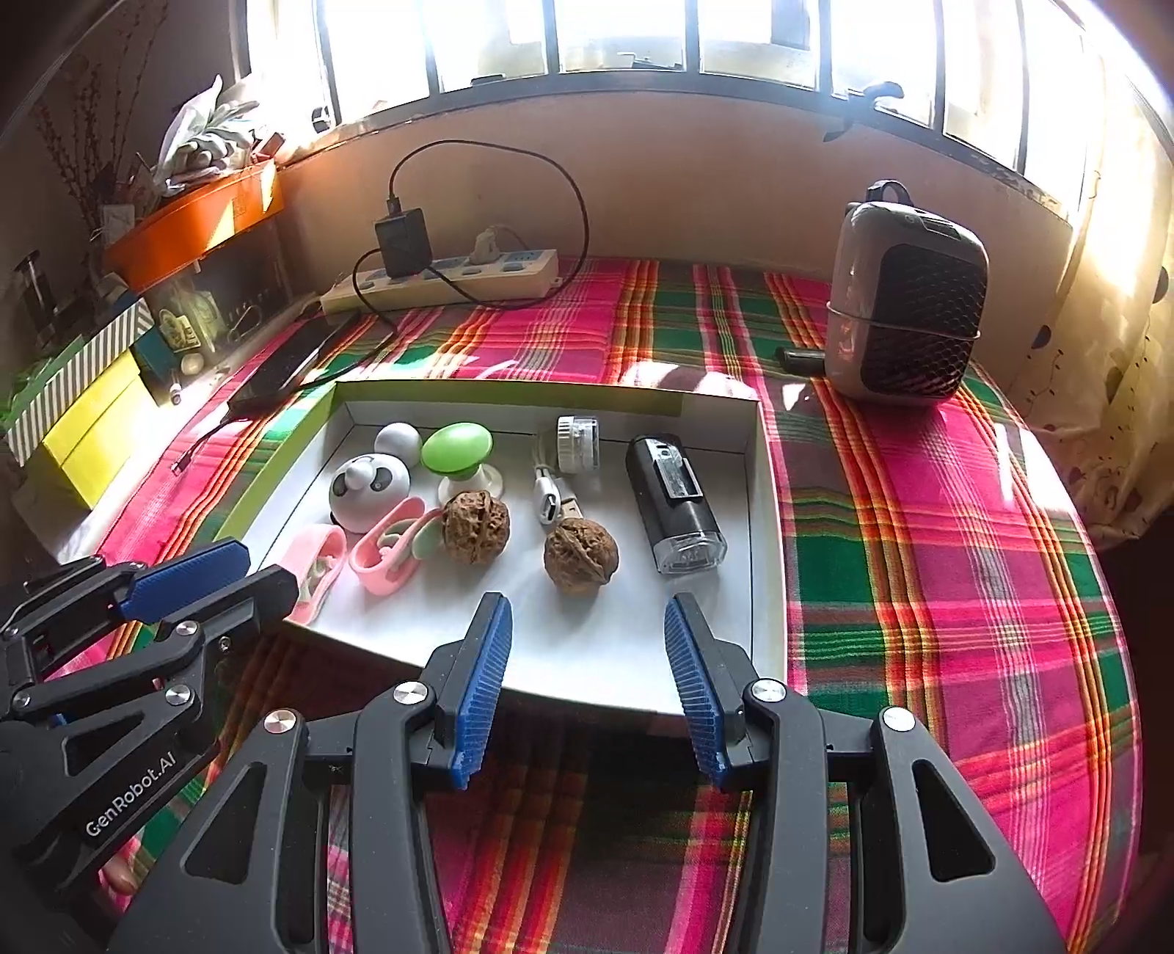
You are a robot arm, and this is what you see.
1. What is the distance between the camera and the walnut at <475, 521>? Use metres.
0.17 metres, roughly.
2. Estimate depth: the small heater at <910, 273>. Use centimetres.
18 centimetres or so.
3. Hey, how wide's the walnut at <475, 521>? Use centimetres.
My estimate is 3 centimetres.
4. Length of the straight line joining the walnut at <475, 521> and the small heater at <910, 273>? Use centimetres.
They're about 26 centimetres apart.
